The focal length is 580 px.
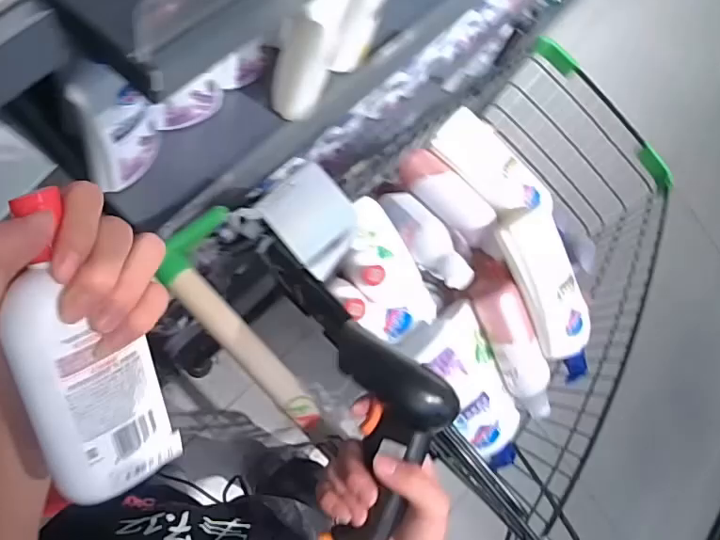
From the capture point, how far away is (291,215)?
51.6cm

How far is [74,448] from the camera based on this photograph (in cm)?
22.8

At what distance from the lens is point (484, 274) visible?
0.858 metres

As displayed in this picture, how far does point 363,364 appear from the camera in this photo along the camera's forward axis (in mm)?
386

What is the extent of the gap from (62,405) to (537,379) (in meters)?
0.699

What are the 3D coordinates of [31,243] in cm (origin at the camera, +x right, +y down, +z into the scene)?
(-13.0, -1.2, 20.5)

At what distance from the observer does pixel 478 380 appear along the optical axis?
742 millimetres

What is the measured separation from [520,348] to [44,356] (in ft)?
2.235

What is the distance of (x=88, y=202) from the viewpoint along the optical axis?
0.756 ft

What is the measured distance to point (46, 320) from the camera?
0.705ft

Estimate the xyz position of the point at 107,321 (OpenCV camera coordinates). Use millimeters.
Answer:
(-109, 22, 234)

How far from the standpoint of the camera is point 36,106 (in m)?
0.602

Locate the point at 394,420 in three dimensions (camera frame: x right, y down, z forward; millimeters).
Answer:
(26, 99, 382)

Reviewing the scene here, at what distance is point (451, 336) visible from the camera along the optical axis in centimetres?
72.8
